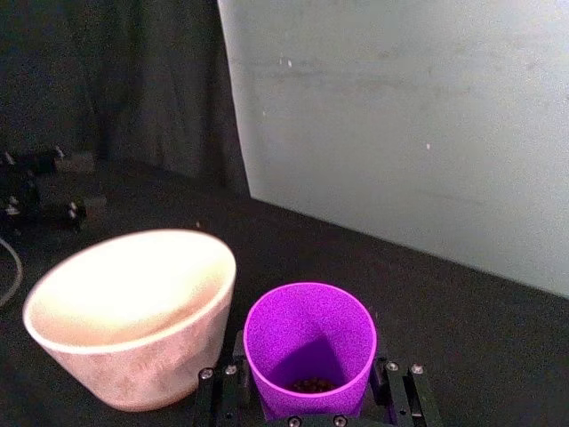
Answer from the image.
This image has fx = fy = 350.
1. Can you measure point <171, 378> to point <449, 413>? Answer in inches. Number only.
7
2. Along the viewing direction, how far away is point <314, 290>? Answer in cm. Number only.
16
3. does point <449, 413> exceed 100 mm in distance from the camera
Yes
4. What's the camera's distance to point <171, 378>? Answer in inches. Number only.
8
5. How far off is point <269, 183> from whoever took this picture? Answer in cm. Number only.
96
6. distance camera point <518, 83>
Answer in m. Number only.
0.53
